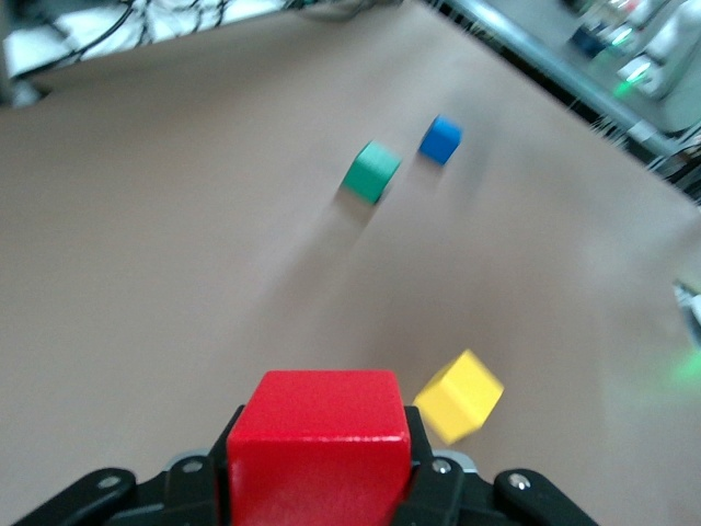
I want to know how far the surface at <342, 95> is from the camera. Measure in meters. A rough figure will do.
0.71 m

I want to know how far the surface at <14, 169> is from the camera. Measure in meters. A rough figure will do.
0.36 m

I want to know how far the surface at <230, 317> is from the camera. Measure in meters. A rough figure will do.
0.36 m

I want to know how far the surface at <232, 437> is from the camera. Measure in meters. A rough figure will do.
0.10 m

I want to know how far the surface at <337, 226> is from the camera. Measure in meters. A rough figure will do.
0.50 m

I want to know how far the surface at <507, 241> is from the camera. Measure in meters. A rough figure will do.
0.65 m

